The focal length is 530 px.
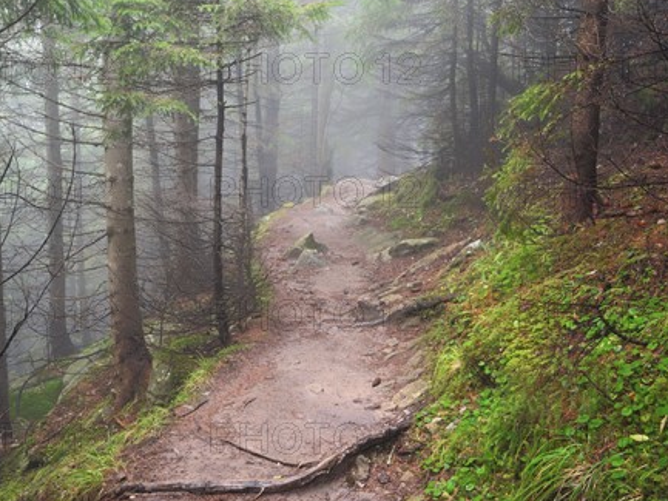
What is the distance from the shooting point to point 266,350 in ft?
30.3

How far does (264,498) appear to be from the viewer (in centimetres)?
513

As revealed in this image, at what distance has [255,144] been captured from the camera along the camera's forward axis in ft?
69.4

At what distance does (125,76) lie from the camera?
8142 millimetres

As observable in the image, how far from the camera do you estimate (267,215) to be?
2396cm

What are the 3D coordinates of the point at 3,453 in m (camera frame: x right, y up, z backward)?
(-6.75, -4.16, -11.29)

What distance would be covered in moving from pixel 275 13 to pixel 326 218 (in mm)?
12695

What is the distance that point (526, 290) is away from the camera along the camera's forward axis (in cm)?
654

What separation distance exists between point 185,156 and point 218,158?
435cm

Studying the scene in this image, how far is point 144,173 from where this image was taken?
14.3 metres

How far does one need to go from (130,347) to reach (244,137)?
14.0 feet

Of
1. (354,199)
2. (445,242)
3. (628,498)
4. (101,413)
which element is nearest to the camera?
(628,498)

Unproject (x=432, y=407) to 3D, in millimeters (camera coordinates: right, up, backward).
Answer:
(1111, -1756, -5881)

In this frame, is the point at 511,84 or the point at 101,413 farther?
the point at 511,84

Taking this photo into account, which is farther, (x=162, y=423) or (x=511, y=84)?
(x=511, y=84)

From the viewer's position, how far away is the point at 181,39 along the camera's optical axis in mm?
8149

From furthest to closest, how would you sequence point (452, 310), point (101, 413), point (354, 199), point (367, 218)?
point (354, 199), point (367, 218), point (101, 413), point (452, 310)

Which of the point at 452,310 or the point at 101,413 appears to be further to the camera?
the point at 101,413

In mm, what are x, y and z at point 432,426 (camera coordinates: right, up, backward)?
(1053, -1861, -5583)

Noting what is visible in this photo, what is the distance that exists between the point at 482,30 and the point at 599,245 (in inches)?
419

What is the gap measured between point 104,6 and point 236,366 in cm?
573

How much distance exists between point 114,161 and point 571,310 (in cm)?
781

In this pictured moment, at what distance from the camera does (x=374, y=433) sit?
571 centimetres
